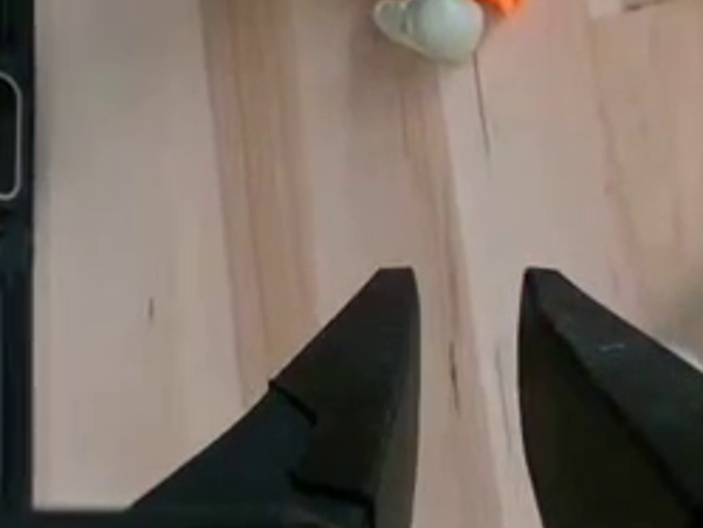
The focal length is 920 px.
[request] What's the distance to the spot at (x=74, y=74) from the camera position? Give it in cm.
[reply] 31.3 cm
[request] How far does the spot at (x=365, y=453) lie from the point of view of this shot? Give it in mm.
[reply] 67 mm
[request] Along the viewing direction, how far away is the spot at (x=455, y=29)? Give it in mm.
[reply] 255 mm
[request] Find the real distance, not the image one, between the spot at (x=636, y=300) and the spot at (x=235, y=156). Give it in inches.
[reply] 5.0 in
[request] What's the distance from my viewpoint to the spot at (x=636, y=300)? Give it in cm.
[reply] 23.9 cm
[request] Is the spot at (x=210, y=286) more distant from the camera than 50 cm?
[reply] no
